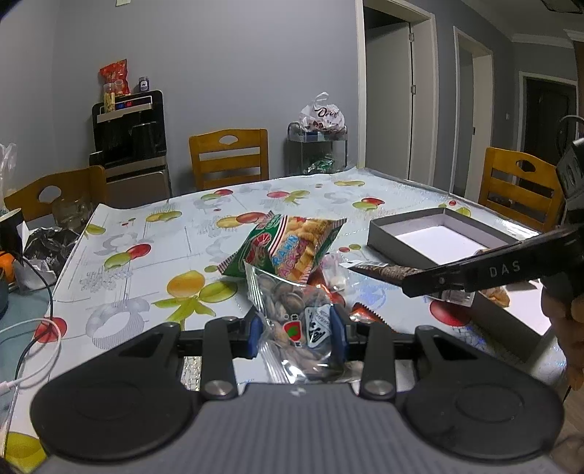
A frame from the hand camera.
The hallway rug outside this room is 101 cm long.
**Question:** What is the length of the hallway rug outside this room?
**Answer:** 101 cm

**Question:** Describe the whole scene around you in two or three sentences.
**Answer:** You are at a table in an indoor room with grey walls and white-framed doorways. The table has a white cloth printed with fruit, and on it are shiny packets and an open tray with pale insides. Wooden chairs stand around the table, and black robot parts fill the front of the view.

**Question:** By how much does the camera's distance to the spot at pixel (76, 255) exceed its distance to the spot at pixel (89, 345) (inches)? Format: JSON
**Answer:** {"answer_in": 6.2}

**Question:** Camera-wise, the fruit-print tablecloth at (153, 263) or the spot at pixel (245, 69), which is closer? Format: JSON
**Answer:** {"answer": "fruit-print tablecloth at (153, 263)"}

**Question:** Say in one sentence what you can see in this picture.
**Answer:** A table with a fruit-patterned cloth holds a few shiny packets and an open tray, with wooden chairs around it and black robot hardware in the foreground.

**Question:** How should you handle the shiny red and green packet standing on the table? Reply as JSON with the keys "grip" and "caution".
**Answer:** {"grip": "pinch it gently near an edge", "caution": "avoid squeezing hard, as the packet could crumple or burst"}

